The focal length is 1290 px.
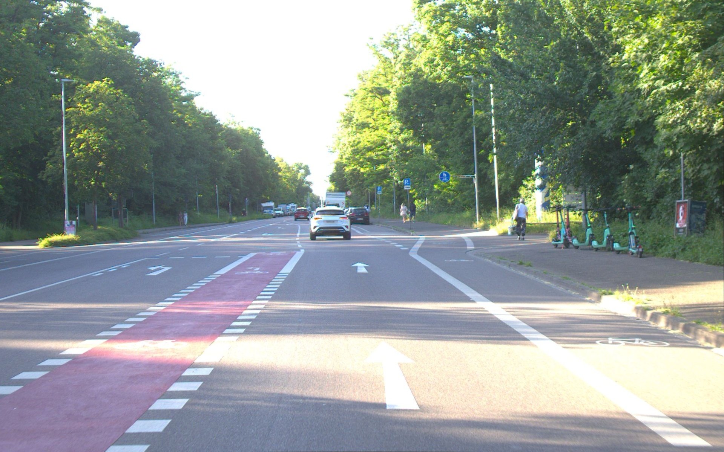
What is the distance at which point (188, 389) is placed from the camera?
10.8 meters

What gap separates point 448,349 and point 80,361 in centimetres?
383

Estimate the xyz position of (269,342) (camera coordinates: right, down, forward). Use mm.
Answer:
(-1003, 1343, 14458)

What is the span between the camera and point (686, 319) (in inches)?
639

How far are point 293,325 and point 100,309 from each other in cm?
431

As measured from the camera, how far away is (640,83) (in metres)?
32.4

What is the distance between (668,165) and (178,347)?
23268 mm

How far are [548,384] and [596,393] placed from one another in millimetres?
636

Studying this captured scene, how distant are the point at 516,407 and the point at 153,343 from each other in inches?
230

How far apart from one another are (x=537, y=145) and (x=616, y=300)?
20.5 metres

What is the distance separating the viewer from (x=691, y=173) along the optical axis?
31372mm

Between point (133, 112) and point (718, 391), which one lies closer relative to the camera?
point (718, 391)

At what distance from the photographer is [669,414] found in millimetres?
9686

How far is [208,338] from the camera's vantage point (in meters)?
15.0

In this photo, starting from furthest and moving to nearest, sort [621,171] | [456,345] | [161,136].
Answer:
[161,136], [621,171], [456,345]

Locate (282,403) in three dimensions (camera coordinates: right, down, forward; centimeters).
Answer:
(-59, 139, 991)

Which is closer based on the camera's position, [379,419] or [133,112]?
[379,419]

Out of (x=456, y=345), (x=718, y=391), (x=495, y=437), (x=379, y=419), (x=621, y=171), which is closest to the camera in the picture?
(x=495, y=437)

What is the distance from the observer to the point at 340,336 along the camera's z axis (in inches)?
592

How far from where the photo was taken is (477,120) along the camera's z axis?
76.0 m

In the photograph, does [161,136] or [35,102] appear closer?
[35,102]

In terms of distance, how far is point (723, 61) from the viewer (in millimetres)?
24443

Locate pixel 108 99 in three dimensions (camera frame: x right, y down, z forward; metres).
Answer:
(-14.17, -6.86, 73.06)
